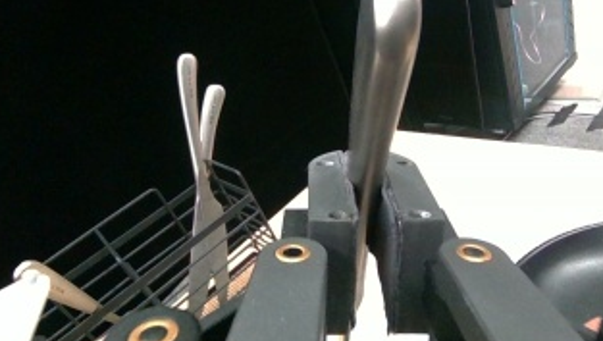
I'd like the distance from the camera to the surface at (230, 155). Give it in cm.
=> 124.4 cm.
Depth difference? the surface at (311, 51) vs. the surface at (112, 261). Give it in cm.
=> 21.5 cm more distance.
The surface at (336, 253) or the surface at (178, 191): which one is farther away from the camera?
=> The surface at (178, 191) is further.
